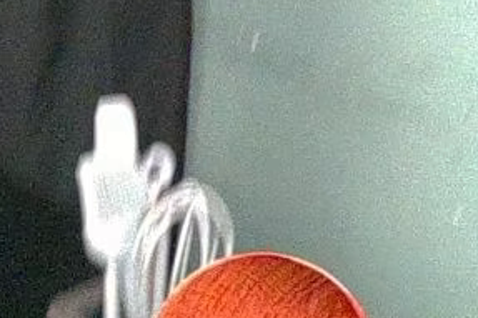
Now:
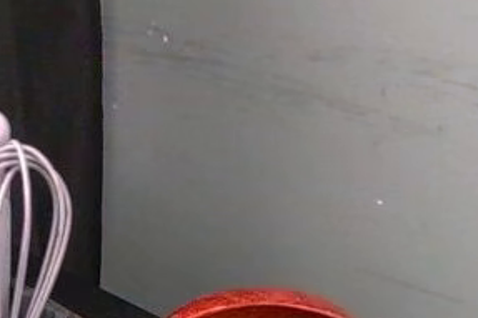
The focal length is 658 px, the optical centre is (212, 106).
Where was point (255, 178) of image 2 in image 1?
[334, 182]
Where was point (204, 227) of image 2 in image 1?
[279, 223]
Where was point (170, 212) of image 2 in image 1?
[247, 206]
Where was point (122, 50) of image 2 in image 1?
[210, 49]
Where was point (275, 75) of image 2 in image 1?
[361, 86]
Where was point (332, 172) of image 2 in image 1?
[411, 183]
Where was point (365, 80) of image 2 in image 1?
[452, 98]
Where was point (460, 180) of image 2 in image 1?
out of view
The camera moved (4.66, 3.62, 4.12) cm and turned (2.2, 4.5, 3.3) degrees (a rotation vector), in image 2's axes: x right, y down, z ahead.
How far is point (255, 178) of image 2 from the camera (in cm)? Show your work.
Match in image 1: (334, 182)
Lens distortion: small
Without the rotation = (334, 182) rotated by (-2.2, -4.5, -3.3) degrees = (287, 201)
Parallax in x = 287 - 255 = 32 px
Pixels from centre = 287 - 212 = 75 px
Depth = (focal length · move right - pixels from centre · move ahead) / parallax = (658 · 4.66 - 75 · 4.12) / 32 = (3066.28 - 309) / 32 = 2757.28 / 32 = 86.2 cm
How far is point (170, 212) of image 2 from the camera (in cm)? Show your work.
Match in image 1: (247, 206)
Lens distortion: small
Without the rotation = (247, 206) rotated by (-2.2, -4.5, -3.3) degrees = (202, 231)
Parallax in x = 202 - 170 = 32 px
Pixels from centre = 202 - 212 = -10 px
Depth = (focal length · move right - pixels from centre · move ahead) / parallax = (658 · 4.66 - (-10) · 4.12) / 32 = (3066.28 - (-41.2)) / 32 = 3107.48 / 32 = 97.1 cm
